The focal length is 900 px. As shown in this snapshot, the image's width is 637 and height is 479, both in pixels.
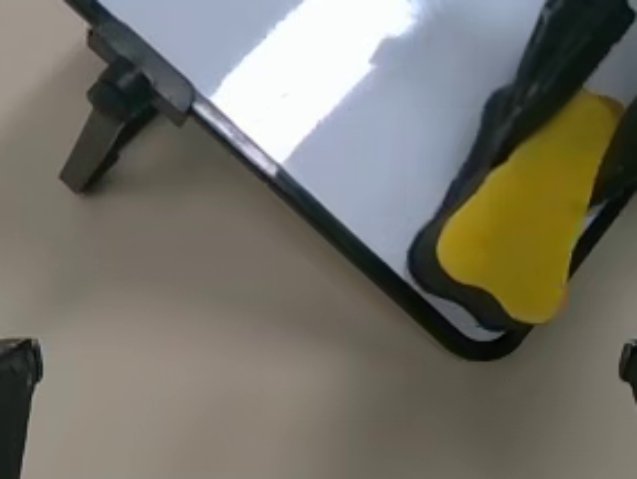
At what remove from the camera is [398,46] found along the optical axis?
232mm

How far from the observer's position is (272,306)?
0.256 m

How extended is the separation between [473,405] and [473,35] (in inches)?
3.79

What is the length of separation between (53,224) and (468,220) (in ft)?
0.475

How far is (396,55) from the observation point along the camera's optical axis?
23.1cm

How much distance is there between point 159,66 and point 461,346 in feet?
0.322

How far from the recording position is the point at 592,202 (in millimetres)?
233

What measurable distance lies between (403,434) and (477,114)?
0.084 meters

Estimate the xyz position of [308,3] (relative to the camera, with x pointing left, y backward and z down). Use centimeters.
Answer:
(0.3, -22.8, -5.9)

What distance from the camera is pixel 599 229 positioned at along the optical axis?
9.34 inches

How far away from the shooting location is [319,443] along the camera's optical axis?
22.6 centimetres

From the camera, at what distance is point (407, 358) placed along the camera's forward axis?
0.776 feet

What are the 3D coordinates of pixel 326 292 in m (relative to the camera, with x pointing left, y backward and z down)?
(-0.002, -0.256, 0.015)

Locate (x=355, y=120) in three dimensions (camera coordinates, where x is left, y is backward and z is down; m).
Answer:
(-0.009, -0.223, -0.029)

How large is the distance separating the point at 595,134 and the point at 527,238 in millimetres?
35

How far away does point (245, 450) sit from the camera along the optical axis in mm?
229

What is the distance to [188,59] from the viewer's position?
21.4 centimetres

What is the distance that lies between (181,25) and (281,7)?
26mm
